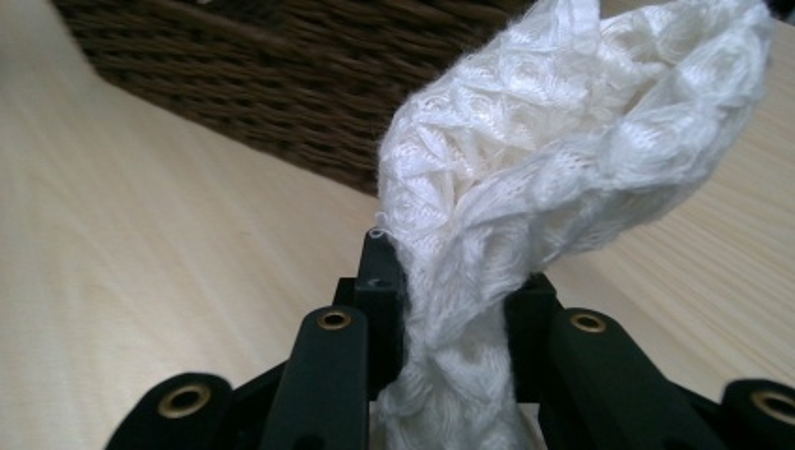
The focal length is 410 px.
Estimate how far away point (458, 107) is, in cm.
9.0
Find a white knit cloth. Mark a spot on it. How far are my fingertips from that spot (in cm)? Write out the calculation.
Where the fingertips would meet: pixel (429, 248), depth ≈ 11.2 cm
White knit cloth: pixel (495, 207), depth ≈ 7.3 cm
Forward = object depth − fingertip depth = 7.3 − 11.2 = -3.9 cm
Right of the fingertips ≈ 0.9 cm
Down from the fingertips ≈ -1.0 cm
Distance = √(forward² + right² + down²) = √((-3.9)² + 0.9² + (-1.0)²) = 4.1 cm
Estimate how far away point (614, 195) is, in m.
0.066
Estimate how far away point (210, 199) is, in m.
0.211
